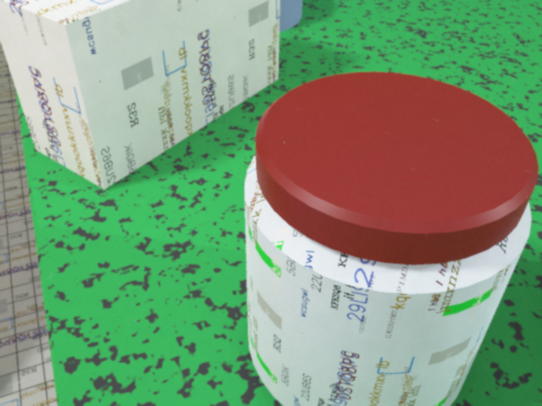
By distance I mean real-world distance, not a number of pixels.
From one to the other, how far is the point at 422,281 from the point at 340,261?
0.021 metres

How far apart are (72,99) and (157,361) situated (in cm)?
13.7

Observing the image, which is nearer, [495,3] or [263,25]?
[263,25]

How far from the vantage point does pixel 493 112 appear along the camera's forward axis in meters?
0.170

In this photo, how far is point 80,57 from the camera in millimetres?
253

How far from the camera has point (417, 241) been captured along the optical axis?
0.132 metres

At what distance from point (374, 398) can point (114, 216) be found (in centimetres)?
17.0

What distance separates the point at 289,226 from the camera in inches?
5.96

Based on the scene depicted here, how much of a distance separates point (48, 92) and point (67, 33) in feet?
0.162

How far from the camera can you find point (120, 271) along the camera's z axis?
0.256 metres

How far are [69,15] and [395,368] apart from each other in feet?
0.667

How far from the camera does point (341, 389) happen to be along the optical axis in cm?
17.3

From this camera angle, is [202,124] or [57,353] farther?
[202,124]

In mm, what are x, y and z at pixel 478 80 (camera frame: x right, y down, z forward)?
(154, -91, 404)

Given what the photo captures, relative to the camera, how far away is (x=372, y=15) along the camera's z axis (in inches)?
19.57

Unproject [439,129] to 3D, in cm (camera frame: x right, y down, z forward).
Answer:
(5.0, -2.2, 16.2)

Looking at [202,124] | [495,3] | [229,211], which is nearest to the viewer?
[229,211]

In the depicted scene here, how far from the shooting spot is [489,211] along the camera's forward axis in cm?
13.4

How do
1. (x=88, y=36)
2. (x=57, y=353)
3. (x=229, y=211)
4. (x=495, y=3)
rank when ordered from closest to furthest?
(x=57, y=353), (x=88, y=36), (x=229, y=211), (x=495, y=3)

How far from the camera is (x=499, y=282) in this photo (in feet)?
0.498

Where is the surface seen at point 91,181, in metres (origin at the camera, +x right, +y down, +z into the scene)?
(-0.101, -0.012, 0.306)

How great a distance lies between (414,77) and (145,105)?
0.539 feet
